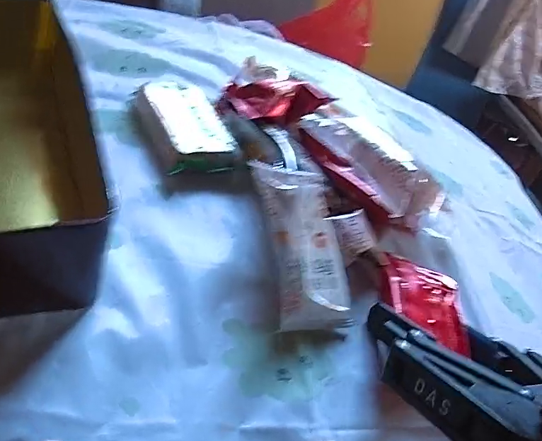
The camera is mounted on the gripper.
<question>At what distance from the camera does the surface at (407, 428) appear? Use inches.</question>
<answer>8.1 inches</answer>
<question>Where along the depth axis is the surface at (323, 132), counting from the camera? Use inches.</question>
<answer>12.6 inches</answer>
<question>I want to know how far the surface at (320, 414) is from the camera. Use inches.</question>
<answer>7.4 inches</answer>
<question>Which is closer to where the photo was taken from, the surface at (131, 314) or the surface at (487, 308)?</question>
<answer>the surface at (131, 314)</answer>
